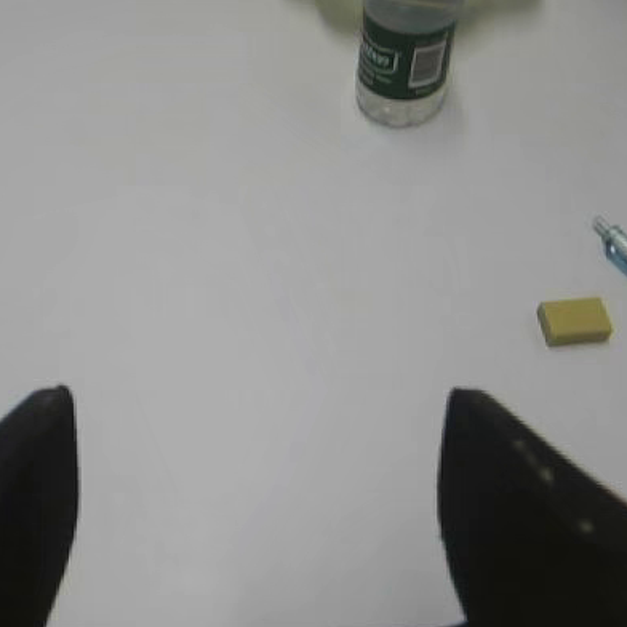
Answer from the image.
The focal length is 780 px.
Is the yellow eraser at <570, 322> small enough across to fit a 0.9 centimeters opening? no
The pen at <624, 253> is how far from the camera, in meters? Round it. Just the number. 0.44
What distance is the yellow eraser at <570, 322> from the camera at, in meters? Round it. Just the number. 0.42
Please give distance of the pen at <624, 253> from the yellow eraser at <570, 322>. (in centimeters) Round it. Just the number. 6
